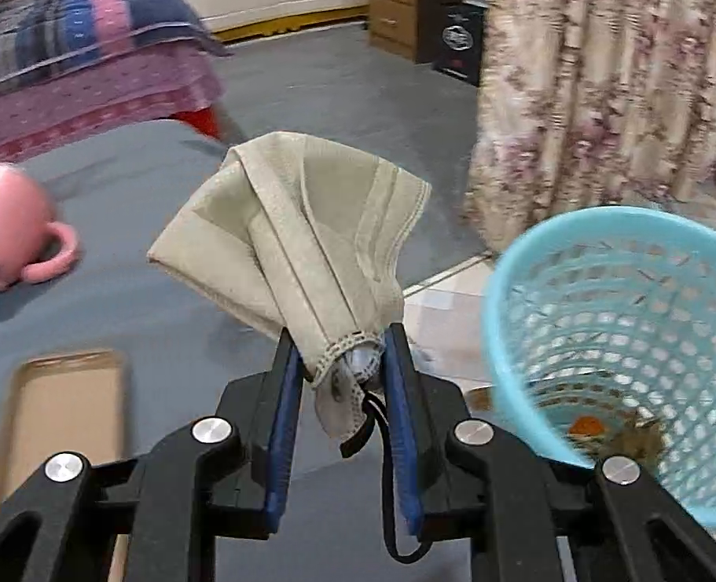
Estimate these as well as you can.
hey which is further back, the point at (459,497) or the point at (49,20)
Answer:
the point at (49,20)
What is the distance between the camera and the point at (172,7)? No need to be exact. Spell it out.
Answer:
nine hundred ninety-one millimetres
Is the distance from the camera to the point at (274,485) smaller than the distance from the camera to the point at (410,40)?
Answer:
yep
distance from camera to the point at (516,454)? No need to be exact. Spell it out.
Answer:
seventy-five millimetres
